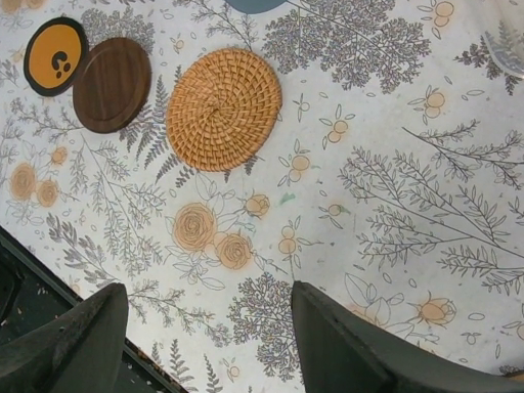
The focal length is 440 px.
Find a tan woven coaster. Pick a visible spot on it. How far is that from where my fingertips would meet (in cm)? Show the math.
Where the fingertips would meet: pixel (208, 292), depth ≈ 14.9 cm
Tan woven coaster: pixel (226, 98), depth ≈ 34.7 cm
Forward = object depth − fingertip depth = 34.7 − 14.9 = 19.8 cm
Right of the fingertips ≈ 1.3 cm
Down from the fingertips ≈ -12.7 cm
Straight-line distance = √(forward² + right² + down²) = √(19.8² + 1.3² + (-12.7)²) = 23.6 cm
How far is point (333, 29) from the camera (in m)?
0.317
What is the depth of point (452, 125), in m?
0.276
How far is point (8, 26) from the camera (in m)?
0.494
